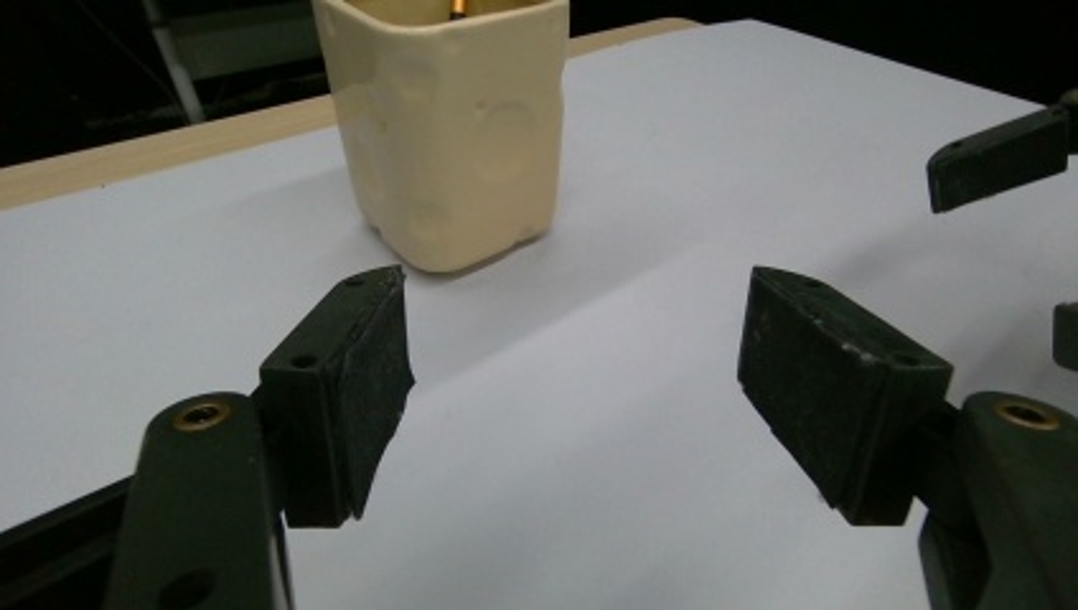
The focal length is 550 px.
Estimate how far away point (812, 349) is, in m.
0.084
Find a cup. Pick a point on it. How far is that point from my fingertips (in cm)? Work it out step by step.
Where the fingertips would meet: at (587, 314), depth ≈ 11.2 cm
Cup: at (443, 82), depth ≈ 19.0 cm
Forward = object depth − fingertip depth = 19.0 − 11.2 = 7.8 cm
Right of the fingertips ≈ -4.3 cm
Down from the fingertips ≈ -7.9 cm
Straight-line distance = √(forward² + right² + down²) = √(7.8² + (-4.3)² + (-7.9)²) = 11.9 cm
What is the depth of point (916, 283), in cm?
26.4
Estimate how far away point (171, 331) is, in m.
0.226
